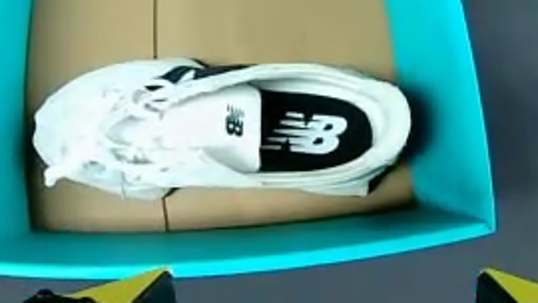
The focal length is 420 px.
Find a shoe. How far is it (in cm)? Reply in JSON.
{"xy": [134, 130], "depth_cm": 25.6}
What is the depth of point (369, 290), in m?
0.342
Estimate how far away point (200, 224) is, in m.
0.331
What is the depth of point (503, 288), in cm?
9.2
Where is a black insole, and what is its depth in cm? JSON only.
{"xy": [311, 132], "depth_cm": 30.2}
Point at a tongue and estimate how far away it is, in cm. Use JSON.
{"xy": [220, 122], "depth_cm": 25.6}
